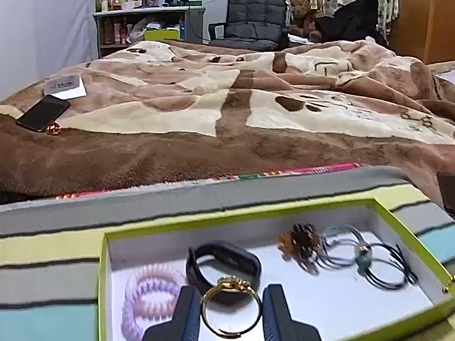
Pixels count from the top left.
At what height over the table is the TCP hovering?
Approx. 4.6 inches.

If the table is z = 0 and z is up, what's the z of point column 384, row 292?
Approx. 0.0 inches.

